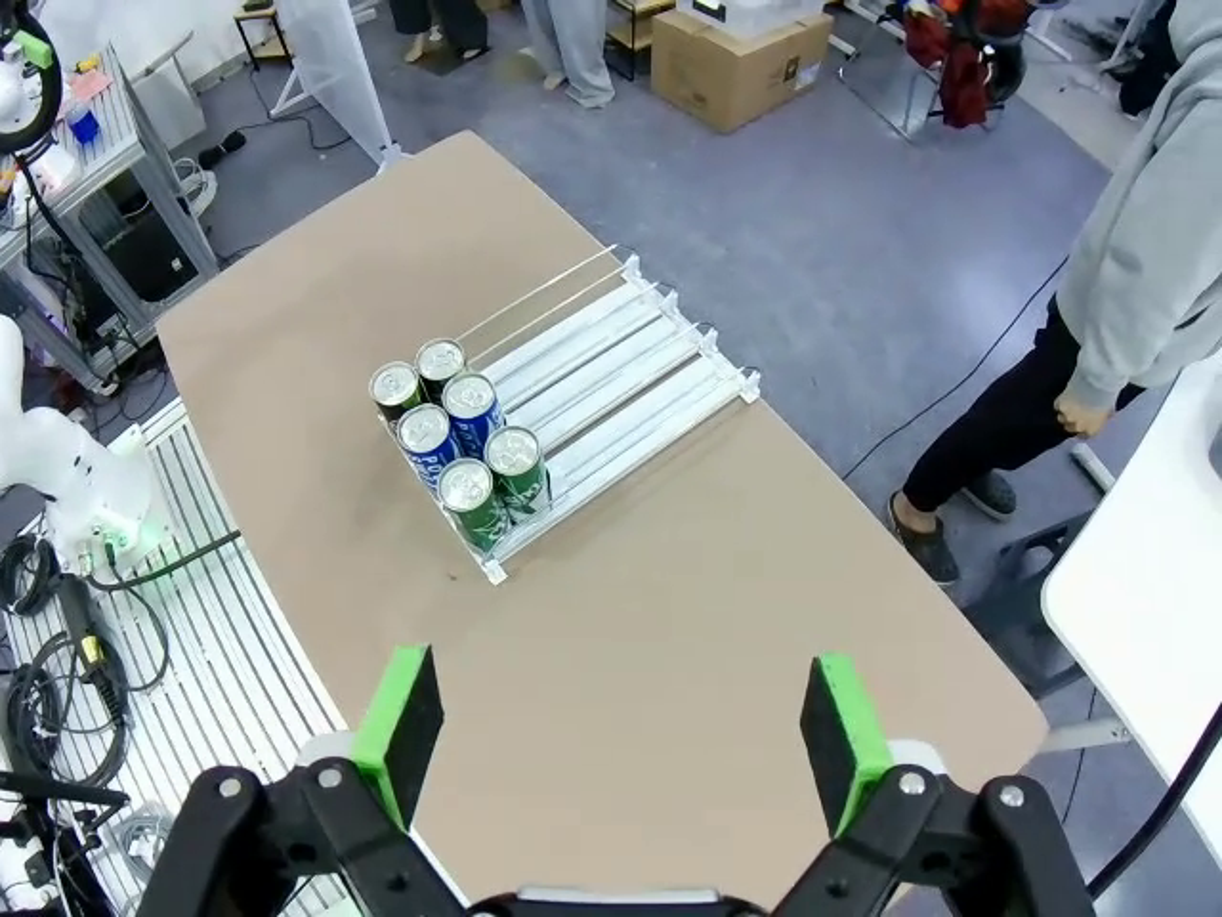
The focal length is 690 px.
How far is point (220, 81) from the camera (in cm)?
255.6
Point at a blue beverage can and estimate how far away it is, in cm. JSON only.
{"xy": [468, 400], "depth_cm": 64.4}
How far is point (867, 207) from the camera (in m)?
2.125
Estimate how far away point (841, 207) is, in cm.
212.1
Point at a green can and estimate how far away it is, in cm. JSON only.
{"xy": [468, 497], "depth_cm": 60.6}
